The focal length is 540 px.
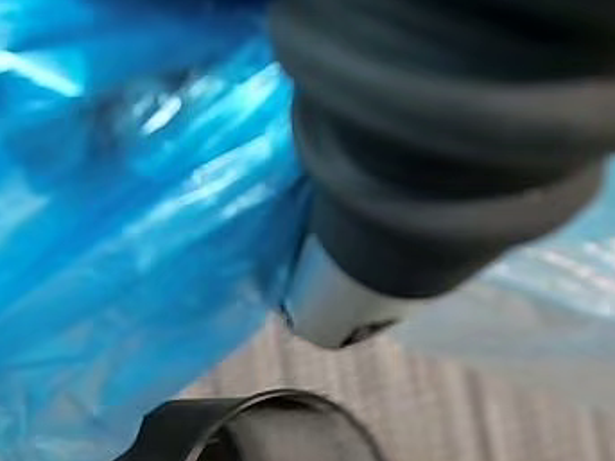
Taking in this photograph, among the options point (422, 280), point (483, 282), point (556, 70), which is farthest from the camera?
point (483, 282)

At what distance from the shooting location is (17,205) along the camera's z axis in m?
0.08

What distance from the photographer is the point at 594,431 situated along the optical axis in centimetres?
108.8

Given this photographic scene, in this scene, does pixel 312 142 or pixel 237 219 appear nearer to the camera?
pixel 312 142

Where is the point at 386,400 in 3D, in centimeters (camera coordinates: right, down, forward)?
(11.4, 25.1, 80.1)

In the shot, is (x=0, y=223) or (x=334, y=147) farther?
(x=0, y=223)

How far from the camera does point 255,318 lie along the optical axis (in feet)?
0.36

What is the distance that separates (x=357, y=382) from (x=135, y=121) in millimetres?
740

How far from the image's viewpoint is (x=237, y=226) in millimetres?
88

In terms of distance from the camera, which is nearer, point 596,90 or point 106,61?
point 596,90

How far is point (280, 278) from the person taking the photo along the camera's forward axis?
0.332 feet

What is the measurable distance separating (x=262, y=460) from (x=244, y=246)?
645 millimetres

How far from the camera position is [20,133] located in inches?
2.99

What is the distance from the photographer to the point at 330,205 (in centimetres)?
6.5

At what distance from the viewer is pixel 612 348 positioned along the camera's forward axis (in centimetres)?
15.7

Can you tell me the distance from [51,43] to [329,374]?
0.72 meters

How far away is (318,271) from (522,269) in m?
0.08

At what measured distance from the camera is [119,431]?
4.41 inches

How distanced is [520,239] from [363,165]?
1.9 cm

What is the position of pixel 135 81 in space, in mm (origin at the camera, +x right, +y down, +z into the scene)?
(-25, -22, 79)

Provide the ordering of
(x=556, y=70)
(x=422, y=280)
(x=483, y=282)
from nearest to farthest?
1. (x=556, y=70)
2. (x=422, y=280)
3. (x=483, y=282)

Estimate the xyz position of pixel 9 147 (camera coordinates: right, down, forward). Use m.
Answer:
(-0.045, -0.013, 0.077)
